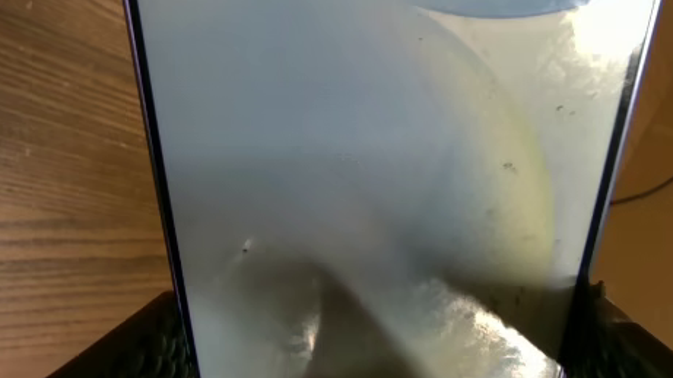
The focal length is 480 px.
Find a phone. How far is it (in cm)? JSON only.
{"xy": [393, 34], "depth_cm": 6.9}
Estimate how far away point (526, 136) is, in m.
0.076
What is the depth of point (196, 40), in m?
0.069
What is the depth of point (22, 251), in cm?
24.3
